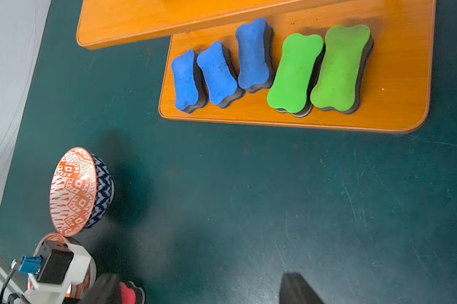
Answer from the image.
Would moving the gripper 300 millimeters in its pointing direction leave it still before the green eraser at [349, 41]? no
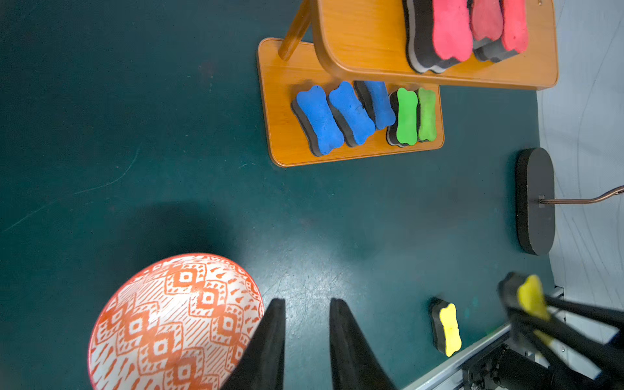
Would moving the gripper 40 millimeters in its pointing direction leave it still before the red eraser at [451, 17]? yes
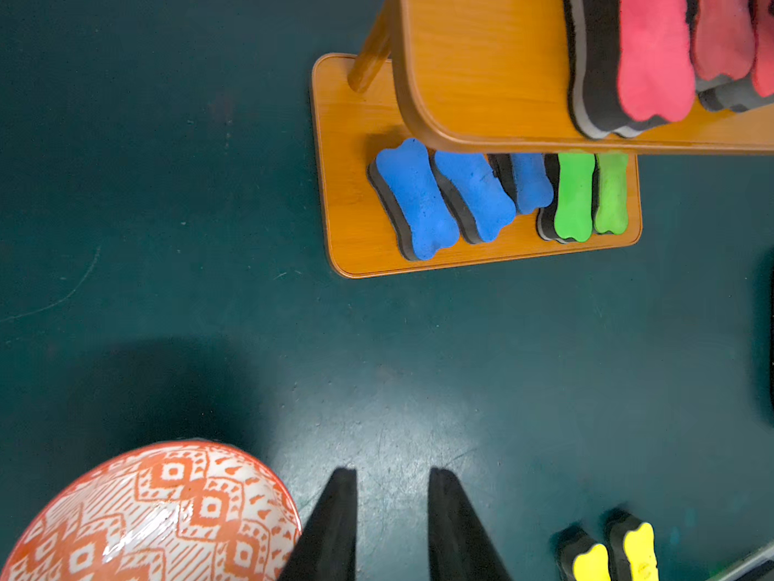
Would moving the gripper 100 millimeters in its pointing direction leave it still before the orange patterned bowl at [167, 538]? no
